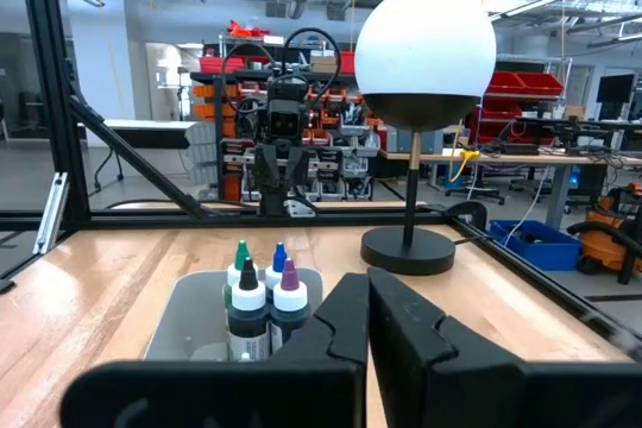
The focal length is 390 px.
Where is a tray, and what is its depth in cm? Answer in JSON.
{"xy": [188, 339], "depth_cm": 36.0}
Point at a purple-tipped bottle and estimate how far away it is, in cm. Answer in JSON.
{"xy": [291, 310], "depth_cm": 30.6}
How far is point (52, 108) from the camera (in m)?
0.638
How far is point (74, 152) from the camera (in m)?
0.671
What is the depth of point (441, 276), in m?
0.574
